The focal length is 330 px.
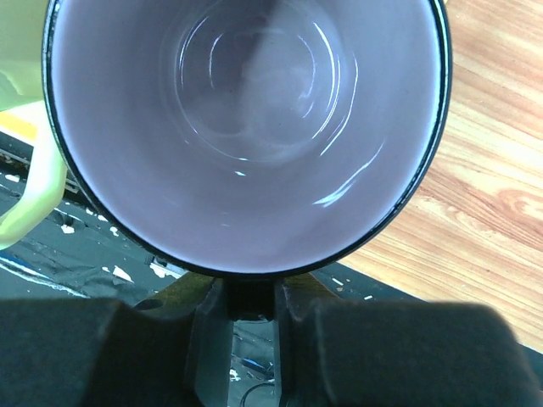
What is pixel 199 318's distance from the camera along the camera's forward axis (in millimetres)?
62

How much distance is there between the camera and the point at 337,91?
12.9 centimetres

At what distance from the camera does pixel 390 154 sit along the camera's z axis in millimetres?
88

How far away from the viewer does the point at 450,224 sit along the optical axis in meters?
0.175

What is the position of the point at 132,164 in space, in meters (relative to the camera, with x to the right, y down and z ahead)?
(-0.039, -0.011, 0.095)

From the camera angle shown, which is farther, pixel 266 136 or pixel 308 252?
pixel 266 136

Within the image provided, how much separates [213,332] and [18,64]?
0.163m

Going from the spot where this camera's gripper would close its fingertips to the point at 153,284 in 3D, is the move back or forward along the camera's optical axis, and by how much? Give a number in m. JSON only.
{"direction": "forward", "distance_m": 0.066}

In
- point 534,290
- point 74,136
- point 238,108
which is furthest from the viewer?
point 534,290

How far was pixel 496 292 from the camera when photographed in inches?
7.45

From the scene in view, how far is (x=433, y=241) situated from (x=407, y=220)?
2.0 centimetres

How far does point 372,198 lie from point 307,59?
0.077 meters

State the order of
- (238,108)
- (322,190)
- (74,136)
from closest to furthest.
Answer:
1. (74,136)
2. (322,190)
3. (238,108)

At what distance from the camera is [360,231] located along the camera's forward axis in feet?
0.276

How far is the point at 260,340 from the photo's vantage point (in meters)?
0.224

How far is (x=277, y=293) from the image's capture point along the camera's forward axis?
0.281 ft

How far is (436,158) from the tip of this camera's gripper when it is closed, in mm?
99

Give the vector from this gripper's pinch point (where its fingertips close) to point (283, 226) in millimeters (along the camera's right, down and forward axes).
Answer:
(11, -12, -50)

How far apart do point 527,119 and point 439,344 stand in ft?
0.544

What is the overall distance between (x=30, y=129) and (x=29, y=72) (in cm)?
3.2

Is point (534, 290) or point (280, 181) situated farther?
point (534, 290)

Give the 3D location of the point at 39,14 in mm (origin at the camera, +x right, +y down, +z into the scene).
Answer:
(-102, -83, 145)

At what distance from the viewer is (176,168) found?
0.360ft

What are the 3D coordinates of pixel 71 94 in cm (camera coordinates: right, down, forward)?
(-4.7, -2.6, 7.8)

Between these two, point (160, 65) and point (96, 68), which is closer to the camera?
point (96, 68)

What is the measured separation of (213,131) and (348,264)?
11.2 centimetres

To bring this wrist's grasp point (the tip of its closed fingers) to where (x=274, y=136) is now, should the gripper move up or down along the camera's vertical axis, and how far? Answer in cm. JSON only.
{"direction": "up", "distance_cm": 4.6}
